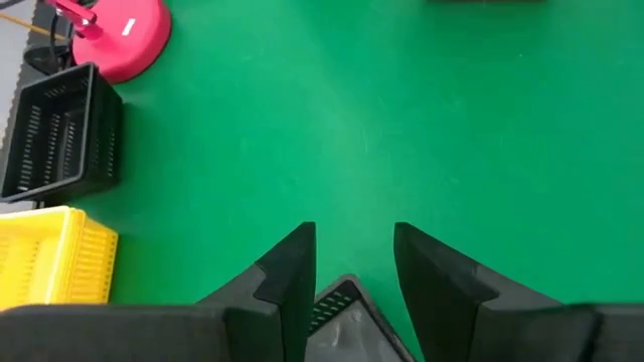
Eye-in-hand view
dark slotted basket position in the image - <337, 308>
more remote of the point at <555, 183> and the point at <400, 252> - The point at <555, 183>
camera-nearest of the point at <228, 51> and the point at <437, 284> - The point at <437, 284>
